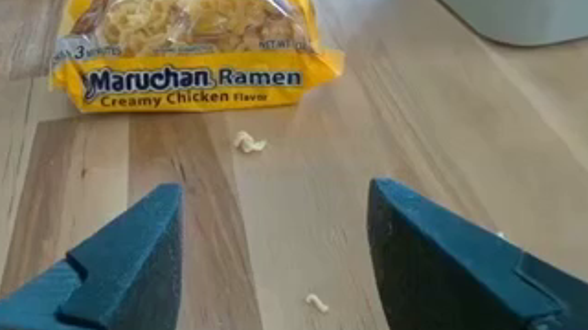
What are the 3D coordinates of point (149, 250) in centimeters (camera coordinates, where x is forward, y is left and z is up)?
(7.5, 1.8, -1.1)

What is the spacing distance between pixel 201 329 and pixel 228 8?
5.46 inches

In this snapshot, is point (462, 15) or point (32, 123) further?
point (462, 15)

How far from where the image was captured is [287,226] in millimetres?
223

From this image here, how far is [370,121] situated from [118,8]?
12.2 cm

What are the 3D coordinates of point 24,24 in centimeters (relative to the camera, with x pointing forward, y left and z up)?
(33.9, 16.4, 8.5)

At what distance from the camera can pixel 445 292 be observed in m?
0.079

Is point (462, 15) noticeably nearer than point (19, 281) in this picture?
No

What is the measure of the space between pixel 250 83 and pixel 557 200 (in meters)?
0.130

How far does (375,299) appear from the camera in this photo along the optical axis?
0.658 ft

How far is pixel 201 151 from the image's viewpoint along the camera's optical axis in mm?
253

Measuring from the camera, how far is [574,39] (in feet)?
1.022

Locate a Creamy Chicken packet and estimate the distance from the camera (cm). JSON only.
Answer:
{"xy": [199, 46], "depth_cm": 25.5}

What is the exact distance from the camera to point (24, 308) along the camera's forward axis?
60 mm

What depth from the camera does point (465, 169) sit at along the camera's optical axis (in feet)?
0.800

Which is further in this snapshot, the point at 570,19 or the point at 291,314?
the point at 570,19

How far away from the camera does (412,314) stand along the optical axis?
0.090 metres

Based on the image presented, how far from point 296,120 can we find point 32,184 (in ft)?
0.385
